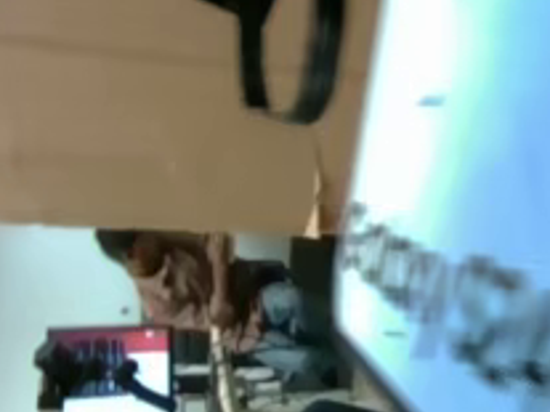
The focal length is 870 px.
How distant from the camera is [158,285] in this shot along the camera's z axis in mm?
3667

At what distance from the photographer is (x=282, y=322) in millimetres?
3503

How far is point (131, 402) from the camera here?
10.065 ft

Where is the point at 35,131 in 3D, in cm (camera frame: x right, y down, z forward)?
(-18.4, -5.7, 76.9)

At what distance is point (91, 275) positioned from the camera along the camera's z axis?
12.634 ft

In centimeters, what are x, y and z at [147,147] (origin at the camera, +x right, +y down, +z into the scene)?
(-10.2, -4.7, 78.6)

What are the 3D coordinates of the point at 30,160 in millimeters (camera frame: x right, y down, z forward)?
(-191, -34, 777)

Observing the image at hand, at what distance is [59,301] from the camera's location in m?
3.840

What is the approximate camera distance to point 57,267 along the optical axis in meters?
3.866

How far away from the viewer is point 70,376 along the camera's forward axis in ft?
10.149

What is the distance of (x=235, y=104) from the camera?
78.6cm

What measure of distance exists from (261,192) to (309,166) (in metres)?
0.050

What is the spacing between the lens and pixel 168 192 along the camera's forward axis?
2.641 feet
